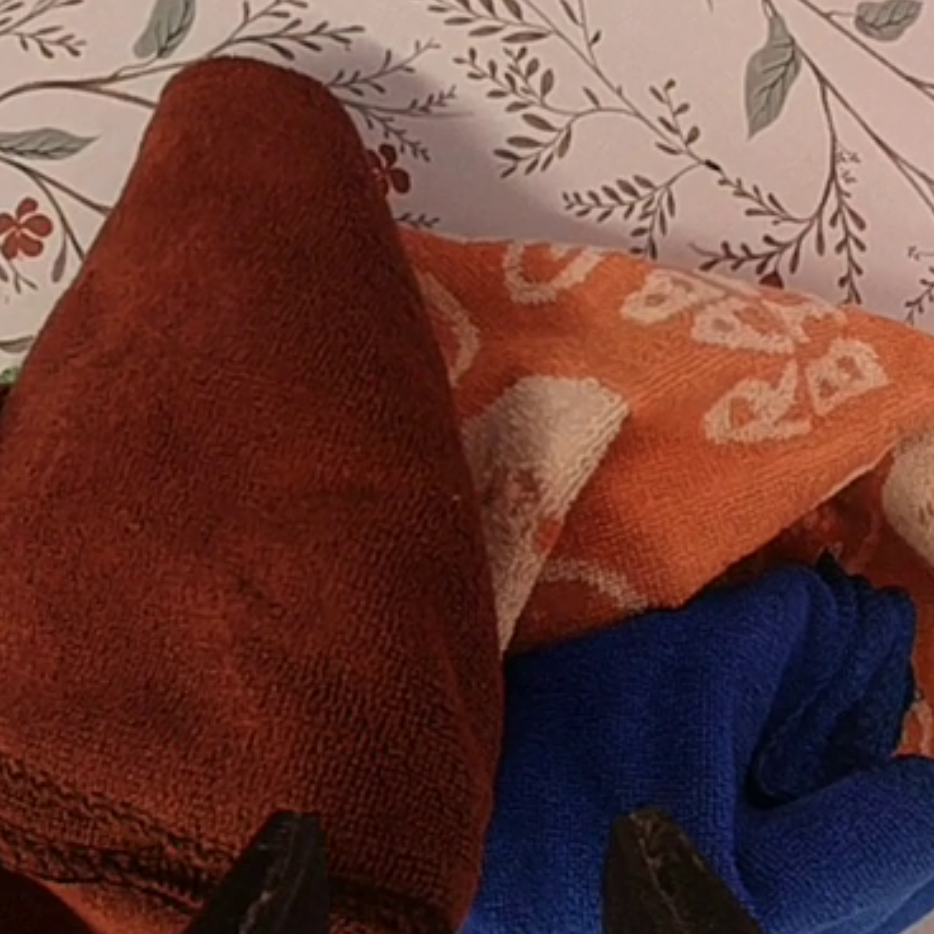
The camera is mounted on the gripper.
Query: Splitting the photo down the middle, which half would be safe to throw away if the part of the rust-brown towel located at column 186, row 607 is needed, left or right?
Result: Right
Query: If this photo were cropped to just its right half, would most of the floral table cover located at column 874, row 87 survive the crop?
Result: Yes
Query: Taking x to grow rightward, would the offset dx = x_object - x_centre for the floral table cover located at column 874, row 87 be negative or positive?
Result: Positive
